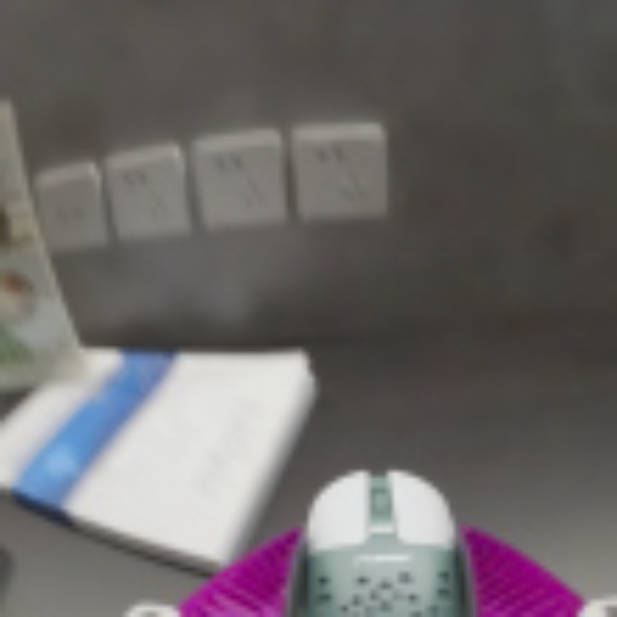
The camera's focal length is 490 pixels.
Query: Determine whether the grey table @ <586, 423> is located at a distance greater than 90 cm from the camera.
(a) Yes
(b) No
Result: b
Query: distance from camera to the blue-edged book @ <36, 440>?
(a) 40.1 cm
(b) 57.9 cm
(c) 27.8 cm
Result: a
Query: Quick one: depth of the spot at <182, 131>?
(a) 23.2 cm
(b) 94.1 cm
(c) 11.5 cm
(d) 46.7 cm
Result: d
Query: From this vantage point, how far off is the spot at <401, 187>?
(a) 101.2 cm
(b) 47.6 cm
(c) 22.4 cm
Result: b
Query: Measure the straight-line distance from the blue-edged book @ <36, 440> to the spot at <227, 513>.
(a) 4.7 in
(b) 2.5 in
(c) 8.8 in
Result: c
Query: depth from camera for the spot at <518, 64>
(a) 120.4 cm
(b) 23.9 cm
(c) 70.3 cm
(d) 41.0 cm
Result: d
